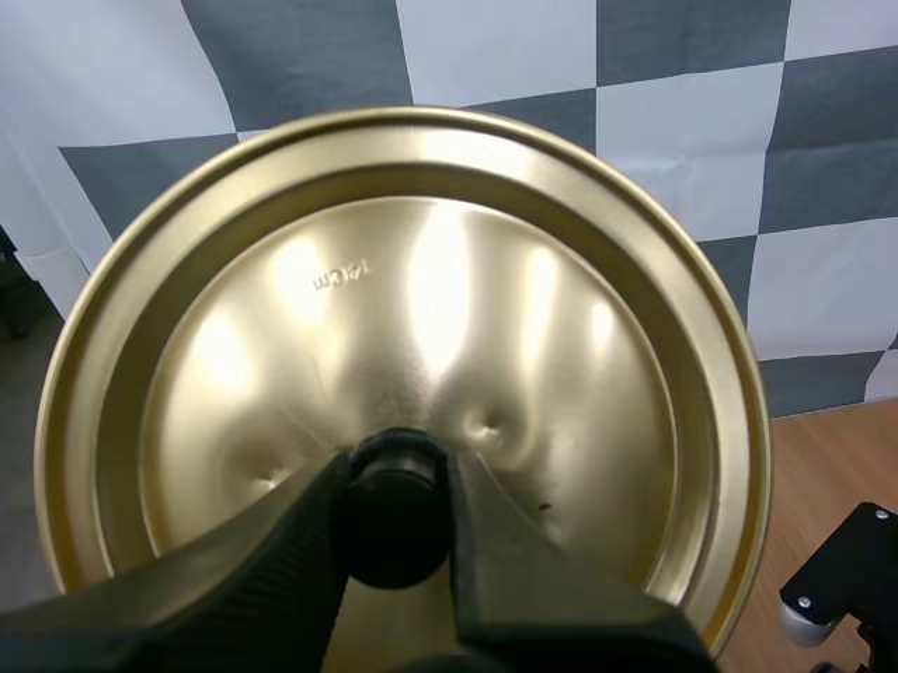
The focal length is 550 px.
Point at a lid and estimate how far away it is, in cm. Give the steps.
Pixel: (441, 272)
Opposite edges: (63, 331), (762, 396)
Size in the image = sqrt((762 - 63)**2 + (396 - 331)**2) = 702 px
Actual size ~ 18.7 cm
Depth = focal length * actual size / size in the image = 550 * 18.7 / 702 = 14.7 cm
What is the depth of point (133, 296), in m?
0.15
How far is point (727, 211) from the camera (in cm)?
52.4
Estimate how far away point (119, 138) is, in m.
0.45
